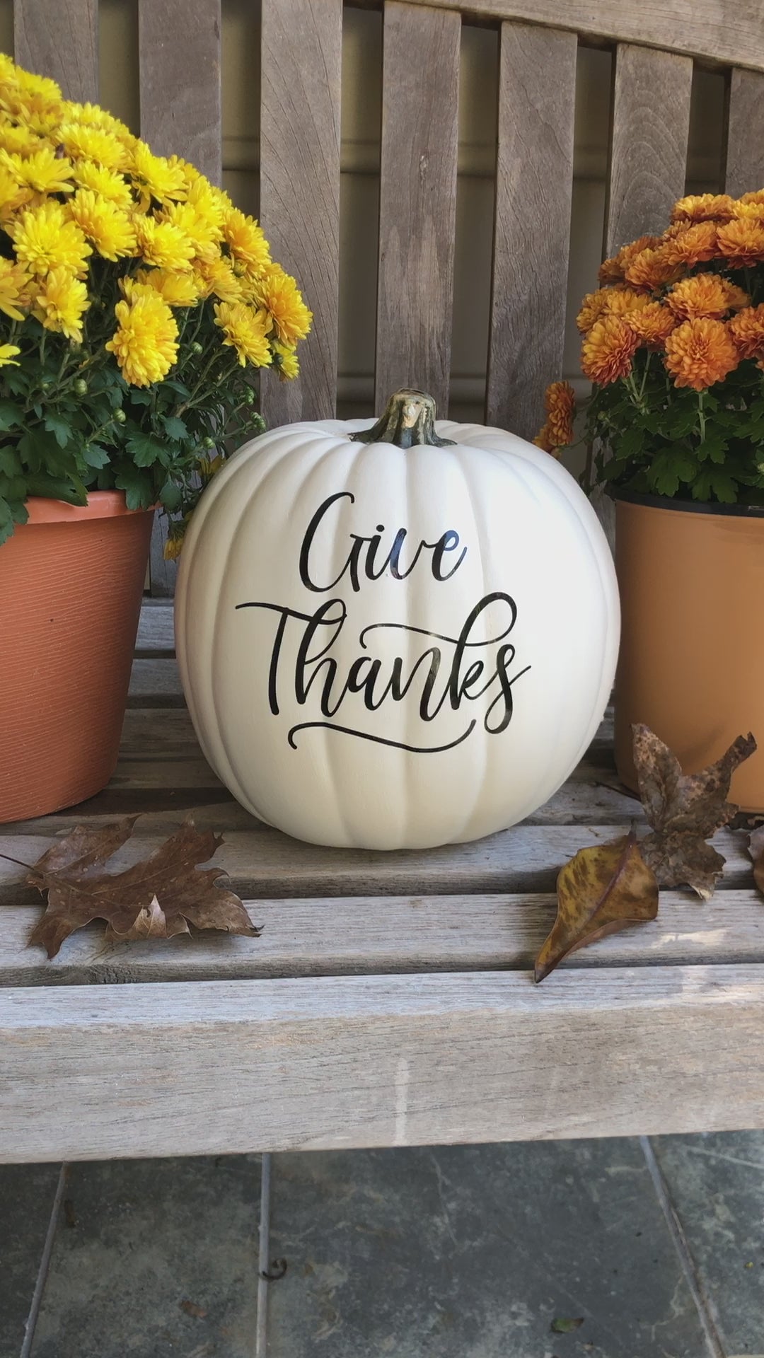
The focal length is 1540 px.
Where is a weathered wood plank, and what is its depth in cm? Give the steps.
Location: (532, 223)
Endpoints: (523, 435), (540, 27)
Span in the image = √((540 − 523)² + (435 − 27)²) = 408 px
Real span ≈ 29.9 cm
Depth = focal length × real span / span in the image = 1540 × 29.9 / 408 = 112.9 cm
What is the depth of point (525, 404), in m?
1.167
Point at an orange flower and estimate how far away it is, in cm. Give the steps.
Location: (706, 296)
Endpoints: (666, 298), (748, 296)
Span in the image = √((748 − 666)² + (298 − 296)²) = 82 px
Real span ≈ 4.6 cm
Depth = focal length × real span / span in the image = 1540 × 4.6 / 82 = 86.4 cm
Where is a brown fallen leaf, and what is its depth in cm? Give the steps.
Location: (134, 887)
Endpoints: (30, 884), (240, 900)
Span in the image = √((240 − 30)² + (900 − 884)²) = 211 px
Real span ≈ 10.8 cm
Depth = focal length × real span / span in the image = 1540 × 10.8 / 211 = 78.8 cm
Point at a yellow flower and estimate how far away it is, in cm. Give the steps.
Location: (144, 339)
Endpoints: (143, 386), (146, 289)
Span in the image = √((146 − 143)² + (386 − 289)²) = 97 px
Real span ≈ 4.9 cm
Depth = focal length × real span / span in the image = 1540 × 4.9 / 97 = 77.8 cm
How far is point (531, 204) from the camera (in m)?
1.129
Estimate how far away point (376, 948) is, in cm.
77.6
